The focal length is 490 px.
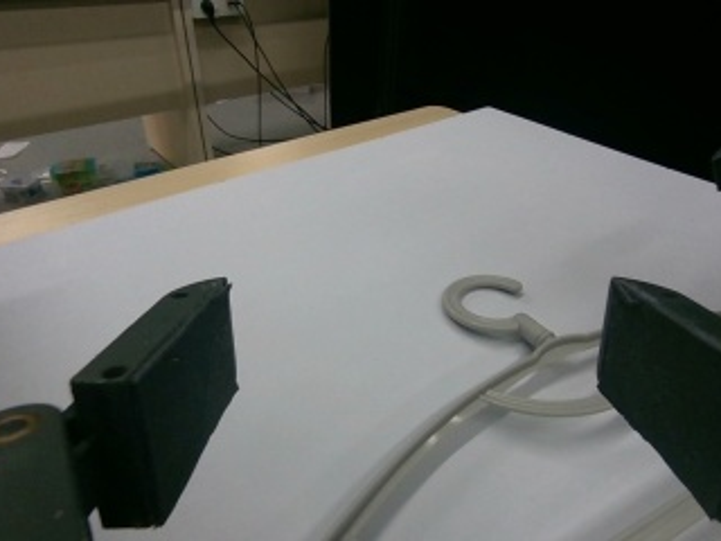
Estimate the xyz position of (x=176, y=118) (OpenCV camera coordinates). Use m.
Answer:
(-0.686, -0.569, 1.849)

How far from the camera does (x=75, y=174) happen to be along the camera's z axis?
1890 millimetres

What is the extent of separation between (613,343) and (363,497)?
154mm

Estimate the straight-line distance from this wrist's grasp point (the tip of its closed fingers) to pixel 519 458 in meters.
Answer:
0.164

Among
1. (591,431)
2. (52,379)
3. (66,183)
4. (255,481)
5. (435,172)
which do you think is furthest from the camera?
(66,183)

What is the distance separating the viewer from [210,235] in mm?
396

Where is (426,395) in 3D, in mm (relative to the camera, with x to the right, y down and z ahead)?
(37, 69, 268)

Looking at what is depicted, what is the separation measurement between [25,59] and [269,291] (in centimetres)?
149.0

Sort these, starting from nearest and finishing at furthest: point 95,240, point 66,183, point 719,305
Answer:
1. point 719,305
2. point 95,240
3. point 66,183

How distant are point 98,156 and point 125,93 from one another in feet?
2.244

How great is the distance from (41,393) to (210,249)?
151 mm

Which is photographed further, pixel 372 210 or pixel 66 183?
pixel 66 183

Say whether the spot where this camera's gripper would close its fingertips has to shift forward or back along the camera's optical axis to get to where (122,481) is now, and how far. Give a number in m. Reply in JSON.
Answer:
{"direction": "back", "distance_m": 0.044}

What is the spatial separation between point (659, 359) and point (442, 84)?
143.4cm

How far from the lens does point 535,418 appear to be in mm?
256

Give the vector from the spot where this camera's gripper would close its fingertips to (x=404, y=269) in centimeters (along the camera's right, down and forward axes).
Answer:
(1.9, -0.8, 25.2)

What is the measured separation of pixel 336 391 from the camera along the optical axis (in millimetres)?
270

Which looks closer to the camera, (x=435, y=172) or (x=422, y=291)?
(x=422, y=291)

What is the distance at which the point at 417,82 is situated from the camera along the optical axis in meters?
1.473

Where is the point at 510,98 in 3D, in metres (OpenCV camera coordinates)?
(0.376, -0.433, 1.210)

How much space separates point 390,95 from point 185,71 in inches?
27.49

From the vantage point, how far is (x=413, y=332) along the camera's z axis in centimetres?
30.9

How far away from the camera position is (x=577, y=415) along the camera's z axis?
0.246m

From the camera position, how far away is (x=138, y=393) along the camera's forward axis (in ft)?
0.217

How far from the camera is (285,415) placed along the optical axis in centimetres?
25.6

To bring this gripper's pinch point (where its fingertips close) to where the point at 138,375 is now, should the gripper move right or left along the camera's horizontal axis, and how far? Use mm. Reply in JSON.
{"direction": "left", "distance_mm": 44}

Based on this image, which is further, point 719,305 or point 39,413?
point 719,305
